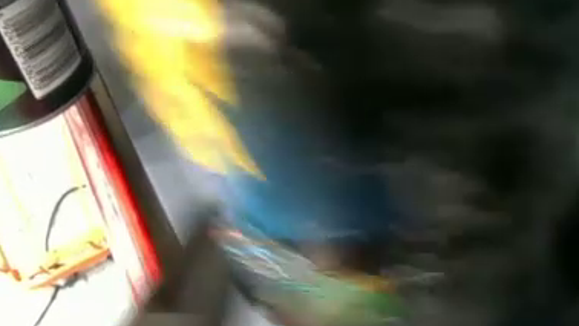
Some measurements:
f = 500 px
Query: How far does the point at (184, 201) lie from the point of view of this shot?
Result: Approximately 21.2 centimetres.
Query: Taking the point at (121, 172) as the reference, how far behind it is the point at (46, 241) in depth?
Result: Approximately 107.0 centimetres.
Query: How far back from the lens is the point at (109, 189)?
Result: Approximately 22.6 centimetres.
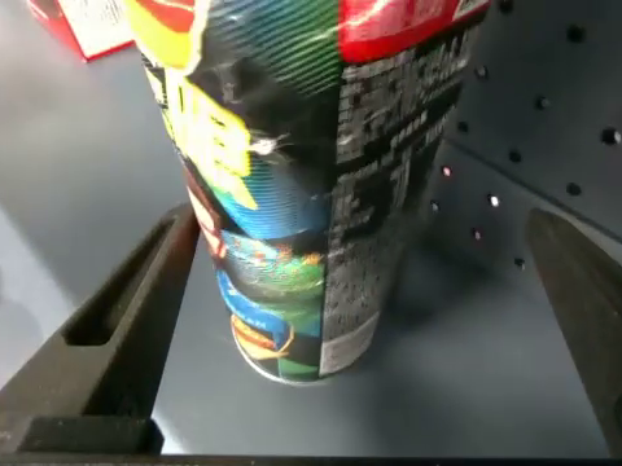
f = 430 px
Query: How far does the point at (250, 443) lie from the point of view of this shot?
Result: Approximately 18.2 centimetres.
Query: Taking the point at (397, 167) as the reference, how far behind it is the point at (344, 409) in depth?
Result: Approximately 10.4 centimetres.
Query: How far back from the lens is the point at (565, 36)?
Result: Approximately 12.2 centimetres.
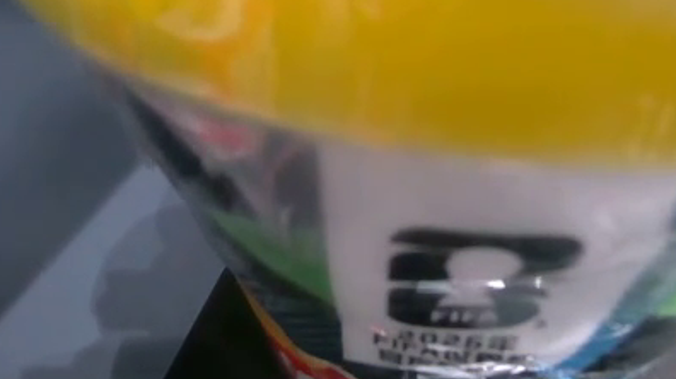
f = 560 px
Query: How far does the point at (50, 233) lie from the point of view of this shot?
Result: Approximately 25.7 centimetres.
Query: How far back from the lens is the point at (60, 132)?
Result: Approximately 28.4 centimetres.
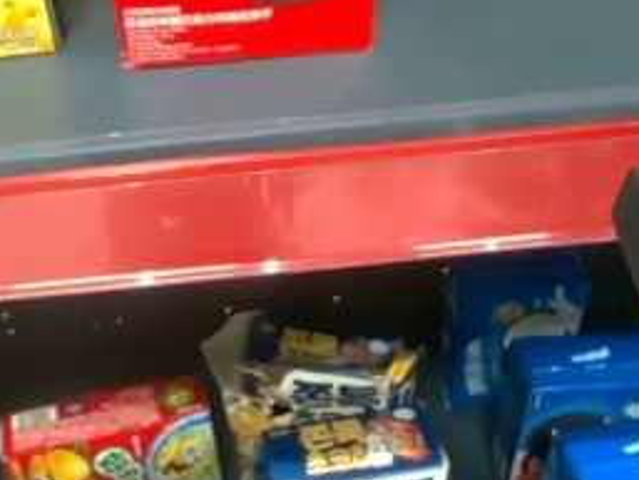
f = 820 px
Query: How far does the point at (324, 53) lie from the point of view of this shot?
Result: Approximately 31.7 centimetres.
Query: How far back from the lens is the point at (115, 192)?
Result: Approximately 26.2 centimetres.
